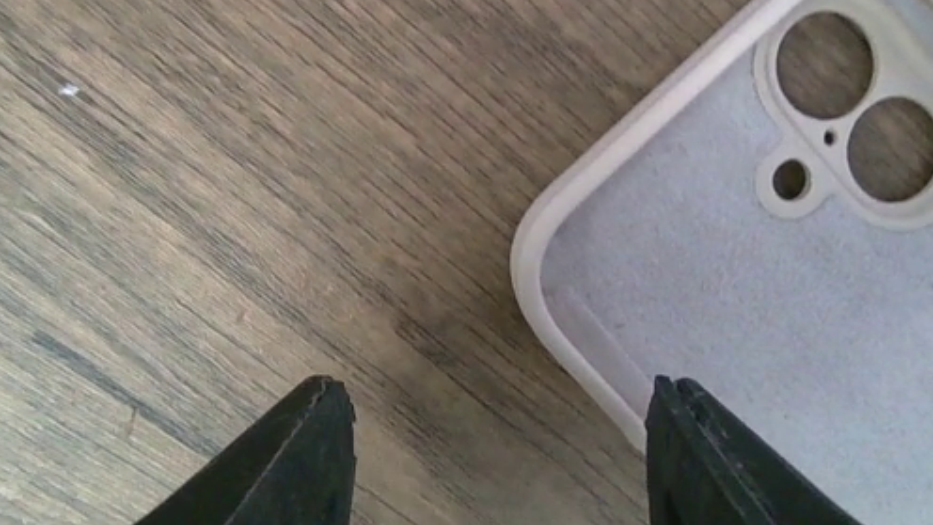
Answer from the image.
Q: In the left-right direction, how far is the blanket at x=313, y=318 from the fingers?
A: I can't tell, because I don't see any blanket.
